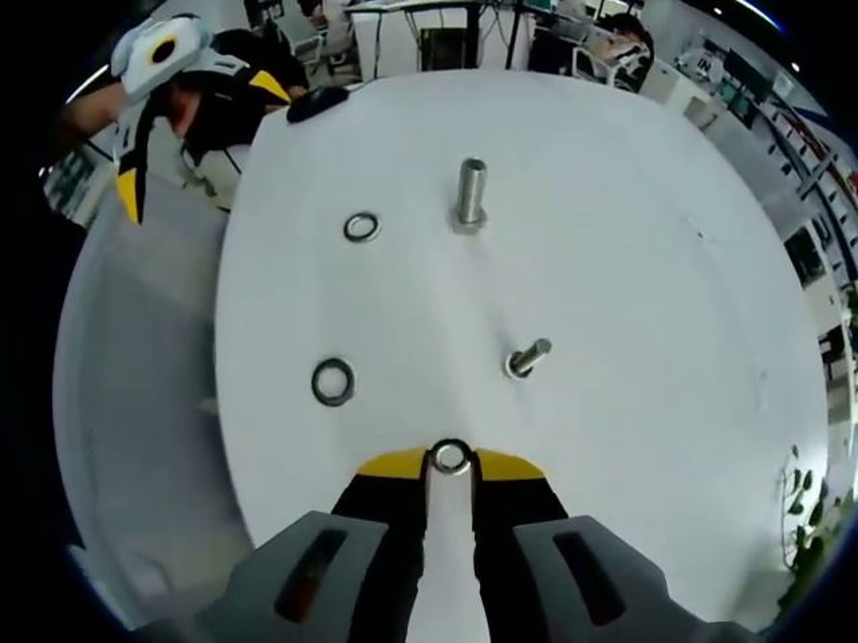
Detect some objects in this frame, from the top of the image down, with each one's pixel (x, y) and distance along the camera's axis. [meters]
black computer mouse: [321, 99], 0.309 m
silver metal bolt: [469, 213], 0.217 m
silver metal bolt: [519, 365], 0.180 m

